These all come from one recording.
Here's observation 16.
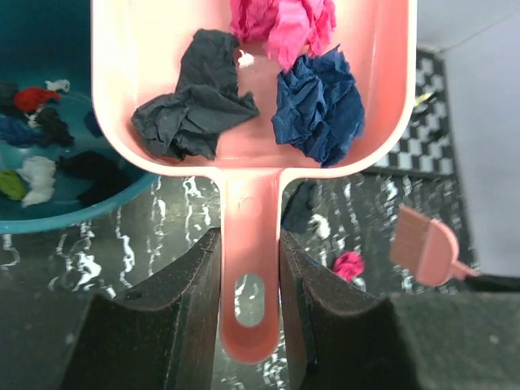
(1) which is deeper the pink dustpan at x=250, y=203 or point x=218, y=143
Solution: point x=218, y=143
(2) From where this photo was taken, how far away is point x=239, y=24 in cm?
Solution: approximately 15.5 cm
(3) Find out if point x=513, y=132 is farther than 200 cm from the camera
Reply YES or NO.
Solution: NO
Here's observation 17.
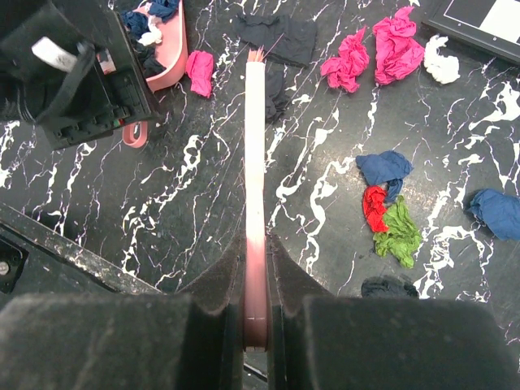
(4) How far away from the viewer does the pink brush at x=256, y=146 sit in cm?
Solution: approximately 13.4 cm
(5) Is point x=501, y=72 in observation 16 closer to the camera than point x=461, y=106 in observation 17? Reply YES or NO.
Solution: NO
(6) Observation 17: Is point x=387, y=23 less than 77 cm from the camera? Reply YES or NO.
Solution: YES
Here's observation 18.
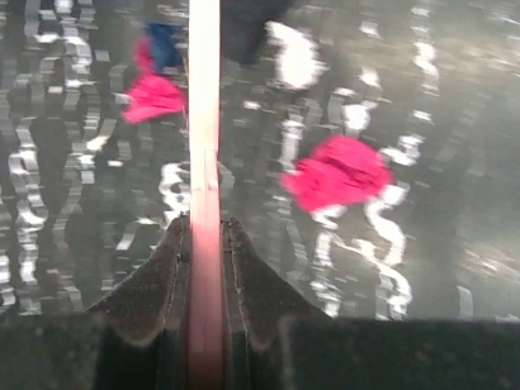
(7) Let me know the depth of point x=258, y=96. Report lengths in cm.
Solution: approximately 38.8 cm
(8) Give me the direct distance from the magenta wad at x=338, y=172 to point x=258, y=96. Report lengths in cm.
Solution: approximately 8.9 cm
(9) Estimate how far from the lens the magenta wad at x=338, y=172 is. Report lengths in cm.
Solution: approximately 35.4 cm
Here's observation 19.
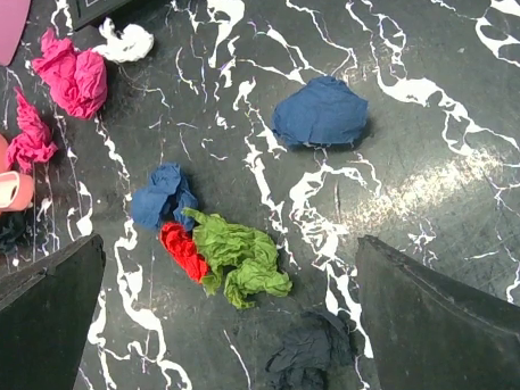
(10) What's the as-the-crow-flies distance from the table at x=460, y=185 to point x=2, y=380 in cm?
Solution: approximately 22.2 cm
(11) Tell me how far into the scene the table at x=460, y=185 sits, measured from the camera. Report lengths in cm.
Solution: approximately 23.7 cm
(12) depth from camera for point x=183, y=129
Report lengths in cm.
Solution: approximately 30.8 cm
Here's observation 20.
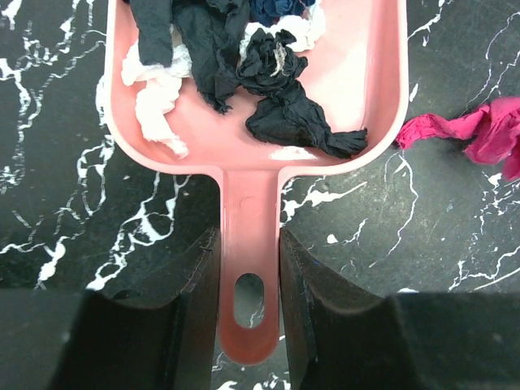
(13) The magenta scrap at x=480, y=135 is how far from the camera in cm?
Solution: approximately 17.2 cm
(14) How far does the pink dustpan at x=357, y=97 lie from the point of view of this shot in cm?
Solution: approximately 16.3 cm
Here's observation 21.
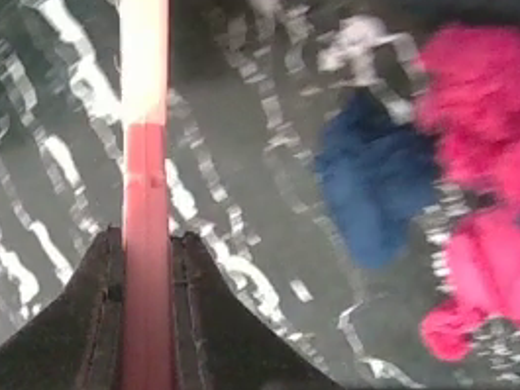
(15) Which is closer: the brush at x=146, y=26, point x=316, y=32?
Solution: the brush at x=146, y=26
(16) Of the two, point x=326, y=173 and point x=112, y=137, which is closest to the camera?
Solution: point x=326, y=173
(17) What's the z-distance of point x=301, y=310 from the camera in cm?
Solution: approximately 32.3 cm
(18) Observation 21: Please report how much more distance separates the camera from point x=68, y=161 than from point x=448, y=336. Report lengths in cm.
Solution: approximately 9.7 cm
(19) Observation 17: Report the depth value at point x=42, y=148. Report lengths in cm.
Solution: approximately 46.0 cm
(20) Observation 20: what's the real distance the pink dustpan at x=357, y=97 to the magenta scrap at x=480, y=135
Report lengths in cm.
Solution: approximately 7.3 cm
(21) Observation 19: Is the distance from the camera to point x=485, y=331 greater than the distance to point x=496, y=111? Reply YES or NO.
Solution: NO
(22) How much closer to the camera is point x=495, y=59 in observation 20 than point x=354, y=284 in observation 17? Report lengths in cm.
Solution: 17.8 cm
